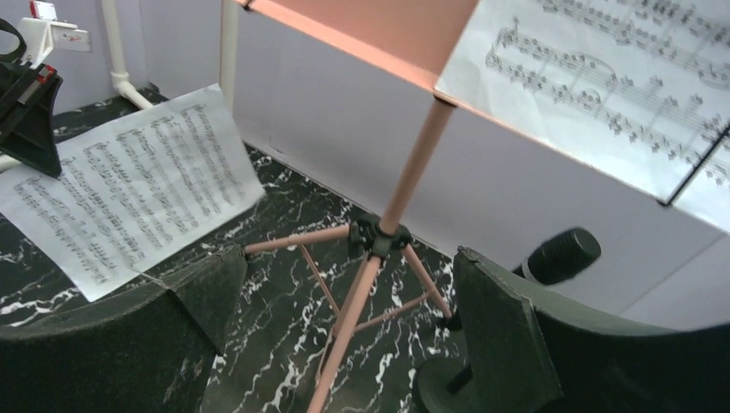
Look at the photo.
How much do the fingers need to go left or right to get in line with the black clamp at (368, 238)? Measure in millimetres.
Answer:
right by 13
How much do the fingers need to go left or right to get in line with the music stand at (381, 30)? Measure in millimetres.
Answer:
right by 21
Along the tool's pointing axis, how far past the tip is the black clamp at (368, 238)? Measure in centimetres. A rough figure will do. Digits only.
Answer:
15
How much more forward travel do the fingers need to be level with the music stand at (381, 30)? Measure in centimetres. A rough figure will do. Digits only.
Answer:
17
